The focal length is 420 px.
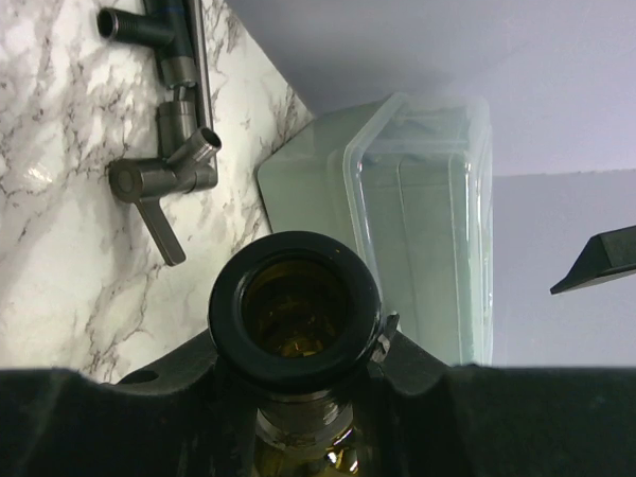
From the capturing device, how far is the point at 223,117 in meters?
0.39

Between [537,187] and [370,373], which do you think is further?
[537,187]

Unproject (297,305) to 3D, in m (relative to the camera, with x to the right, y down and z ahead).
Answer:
(-0.005, 0.015, 0.092)

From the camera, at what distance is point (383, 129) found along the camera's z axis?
414mm

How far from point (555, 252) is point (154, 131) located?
63.1cm

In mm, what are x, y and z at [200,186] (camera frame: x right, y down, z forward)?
(-92, -41, 328)

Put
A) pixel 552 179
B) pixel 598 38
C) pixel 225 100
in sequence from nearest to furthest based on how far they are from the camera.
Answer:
pixel 225 100, pixel 598 38, pixel 552 179

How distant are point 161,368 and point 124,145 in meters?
0.25

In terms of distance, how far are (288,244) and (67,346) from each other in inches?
9.65

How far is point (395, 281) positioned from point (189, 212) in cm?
20.7

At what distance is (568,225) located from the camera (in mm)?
669

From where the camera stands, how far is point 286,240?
3.02 inches

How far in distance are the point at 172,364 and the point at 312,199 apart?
0.32 meters

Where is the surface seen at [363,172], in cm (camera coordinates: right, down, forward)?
(4.1, -6.0, 37.8)

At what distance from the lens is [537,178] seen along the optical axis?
2.330 feet

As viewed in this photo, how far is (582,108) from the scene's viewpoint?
1.727ft

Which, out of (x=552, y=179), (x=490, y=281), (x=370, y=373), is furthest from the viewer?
(x=552, y=179)

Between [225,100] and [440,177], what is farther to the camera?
[225,100]

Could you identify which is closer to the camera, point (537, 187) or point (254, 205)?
point (254, 205)

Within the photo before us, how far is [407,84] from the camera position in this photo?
52.8 centimetres

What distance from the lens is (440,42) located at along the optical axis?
45.4 centimetres

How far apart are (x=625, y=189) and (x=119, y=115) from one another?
72.4 cm

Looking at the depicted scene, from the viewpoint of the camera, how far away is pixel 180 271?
34.3 centimetres
